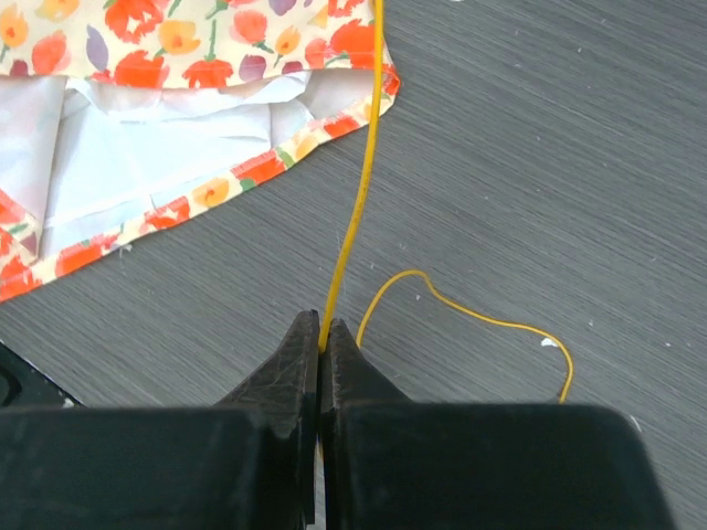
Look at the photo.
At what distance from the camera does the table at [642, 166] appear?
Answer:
12.3 inches
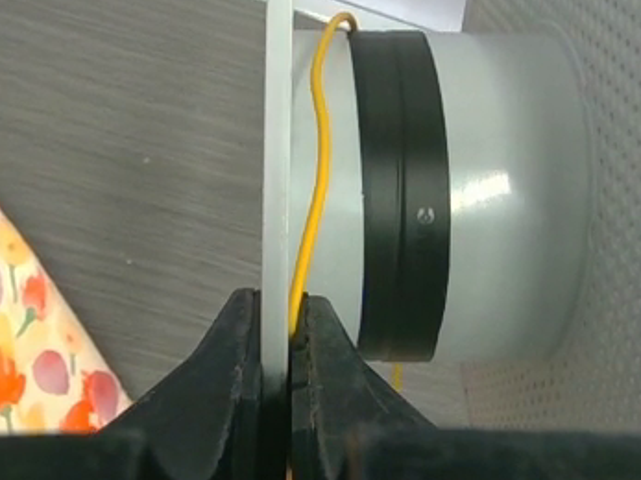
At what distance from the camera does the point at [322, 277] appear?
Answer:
6.4 inches
